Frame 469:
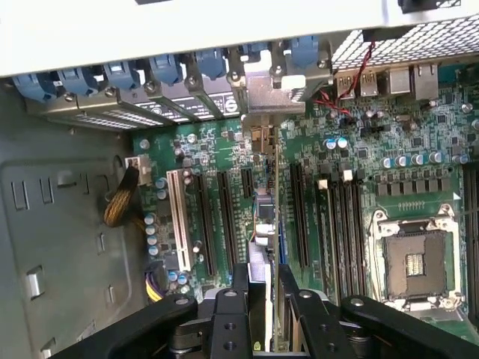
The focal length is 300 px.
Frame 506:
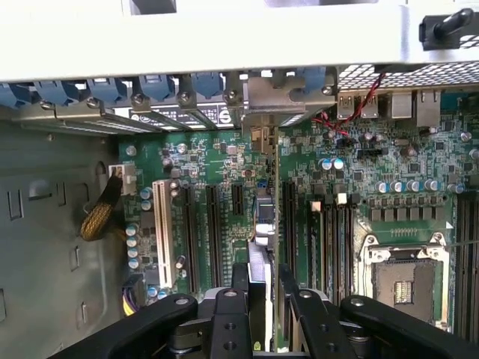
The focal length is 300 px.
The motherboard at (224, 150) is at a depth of 236 mm.
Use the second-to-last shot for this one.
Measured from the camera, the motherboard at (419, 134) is 242 mm away.
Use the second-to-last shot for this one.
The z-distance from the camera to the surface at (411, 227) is 248 mm.
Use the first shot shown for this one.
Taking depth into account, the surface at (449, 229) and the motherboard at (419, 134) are 84 mm apart.
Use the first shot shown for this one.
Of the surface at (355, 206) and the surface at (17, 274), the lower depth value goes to the surface at (17, 274).
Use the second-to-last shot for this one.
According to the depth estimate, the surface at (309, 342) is 76 mm from the camera.
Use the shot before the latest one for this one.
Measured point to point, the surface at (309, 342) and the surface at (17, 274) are 130 mm apart.
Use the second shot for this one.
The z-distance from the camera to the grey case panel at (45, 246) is 159 mm.
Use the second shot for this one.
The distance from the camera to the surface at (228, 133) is 236 mm.
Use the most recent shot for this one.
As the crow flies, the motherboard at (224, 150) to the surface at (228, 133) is 14 mm.
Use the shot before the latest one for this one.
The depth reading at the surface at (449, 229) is 246 mm.
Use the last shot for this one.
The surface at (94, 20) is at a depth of 82 mm.
